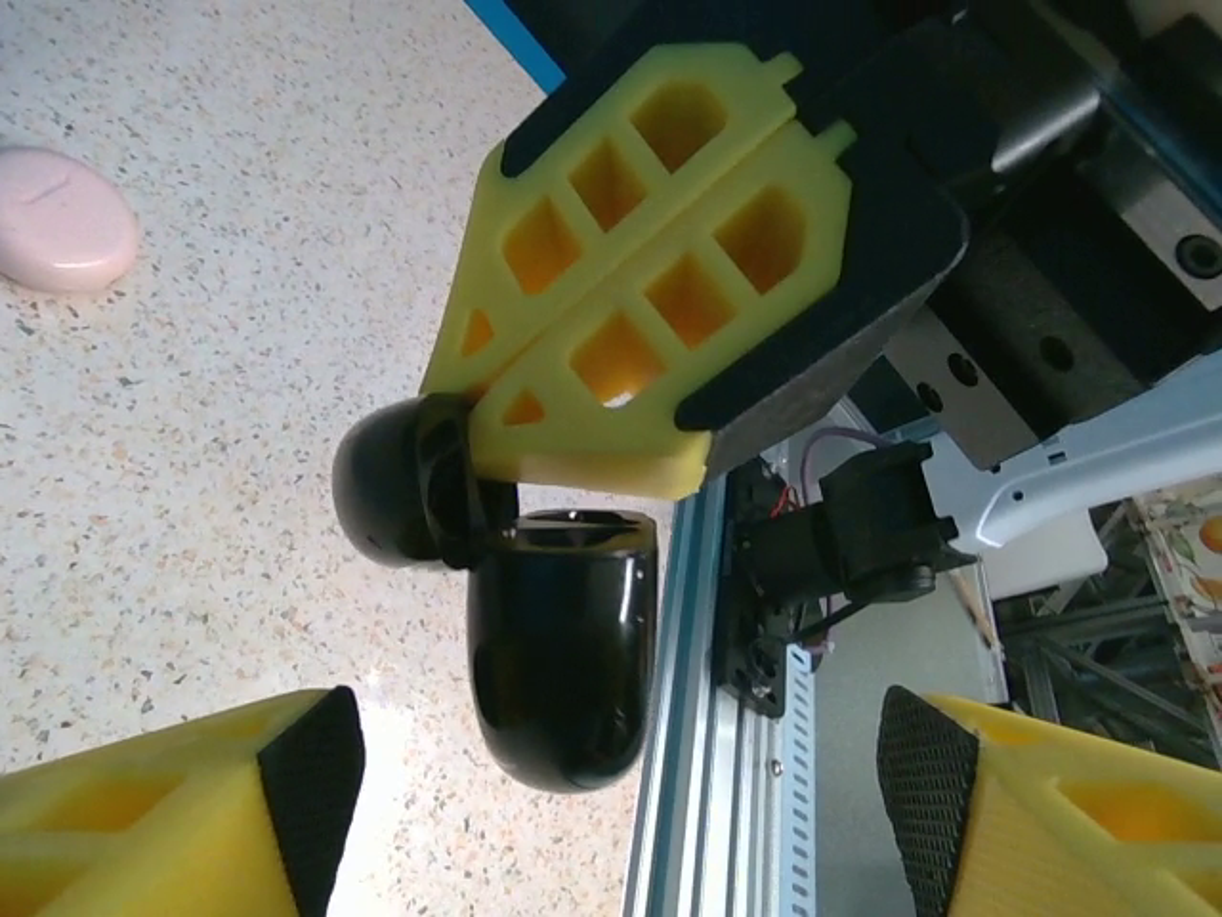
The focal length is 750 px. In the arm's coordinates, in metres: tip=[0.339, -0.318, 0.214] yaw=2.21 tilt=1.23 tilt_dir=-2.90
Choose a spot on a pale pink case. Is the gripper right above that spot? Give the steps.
Pale pink case: pixel (62, 214)
Spot straight below the gripper: (101, 838)
Error right in the image ≈ -0.081 m
Error up in the image ≈ 0.174 m
Image right, in the arm's axes = (cos(yaw), sin(yaw)) = (cos(2.21), sin(2.21)) = (-0.597, 0.803)
Image up, in the arm's axes = (-sin(yaw), cos(yaw)) = (-0.803, -0.597)
Move = error right × image right + error up × image up = -0.081 × (-0.597, 0.803) + 0.174 × (-0.803, -0.597) = (-0.091, -0.169) m
Target = tip + move = (0.339, -0.318) + (-0.091, -0.169) = (0.248, -0.487) m
Length of the move = √((-0.091)² + (-0.169)²) = 0.192 m
Lined up (within 0.02 m)? 0.192 ≥ 0.02, so no
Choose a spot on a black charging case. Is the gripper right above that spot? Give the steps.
Black charging case: pixel (558, 652)
Spot straight below the gripper: (101, 838)
Error right in the image ≈ -0.020 m, after correcting for the viewing angle (in raw pixels, the point is right of the landing spot)
Error up in the image ≈ 0.003 m
Image right, in the arm's axes = (cos(yaw), sin(yaw)) = (cos(2.21), sin(2.21)) = (-0.597, 0.803)
Image up, in the arm's axes = (-sin(yaw), cos(yaw)) = (-0.803, -0.597)
Move = error right × image right + error up × image up = -0.020 × (-0.597, 0.803) + 0.003 × (-0.803, -0.597) = (0.010, -0.018) m
Target = tip + move = (0.339, -0.318) + (0.010, -0.018) = (0.349, -0.336) m
Length of the move = √(0.010² + (-0.018)²) = 0.021 m
Lined up (within 0.02 m)? 0.021 ≥ 0.02, so no
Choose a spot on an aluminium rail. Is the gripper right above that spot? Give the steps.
Aluminium rail: pixel (711, 726)
Spot straight below the gripper: (101, 838)
Error right in the image ≈ 0.296 m
Error up in the image ≈ 0.085 m
Image right, in the arm's axes = (cos(yaw), sin(yaw)) = (cos(2.21), sin(2.21)) = (-0.597, 0.803)
Image up, in the arm's axes = (-sin(yaw), cos(yaw)) = (-0.803, -0.597)
Move = error right × image right + error up × image up = 0.296 × (-0.597, 0.803) + 0.085 × (-0.803, -0.597) = (-0.245, 0.187) m
Target = tip + move = (0.339, -0.318) + (-0.245, 0.187) = (0.094, -0.131) m
Length of the move = √((-0.245)² + 0.187²) = 0.308 m
Lined up (within 0.02 m)? 0.308 ≥ 0.02, so no
